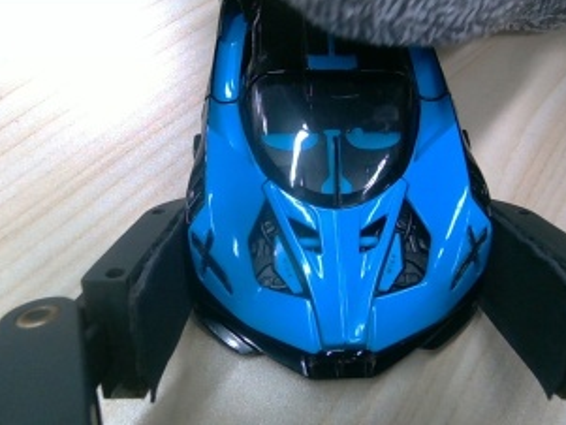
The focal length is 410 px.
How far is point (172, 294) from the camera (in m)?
0.076
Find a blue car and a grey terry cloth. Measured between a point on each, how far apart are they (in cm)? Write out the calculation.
Blue car: at (339, 200), depth ≈ 8.0 cm
Grey terry cloth: at (380, 8), depth ≈ 9.4 cm
Offset in the image plane ≈ 4.6 cm
Depth offset = 9.4 − 8.0 = 1.4 cm
Total distance = √(offset in the image plane² + depth offset²) = √(4.6² + 1.4²) = 4.8 cm
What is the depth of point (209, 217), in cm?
7.9
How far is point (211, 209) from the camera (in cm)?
7.9
